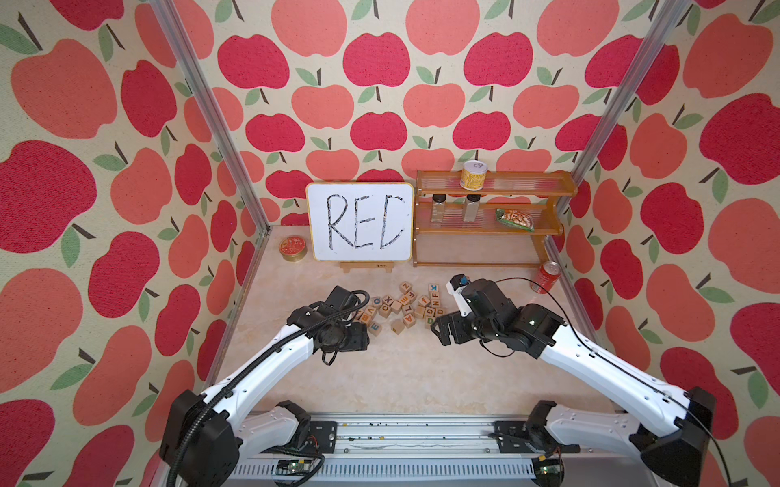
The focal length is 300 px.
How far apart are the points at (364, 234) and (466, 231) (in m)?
0.347
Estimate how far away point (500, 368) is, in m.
0.875
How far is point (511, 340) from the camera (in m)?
0.517
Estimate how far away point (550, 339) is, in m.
0.485
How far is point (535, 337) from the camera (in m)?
0.491
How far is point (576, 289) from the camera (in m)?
1.089
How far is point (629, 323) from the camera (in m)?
0.830
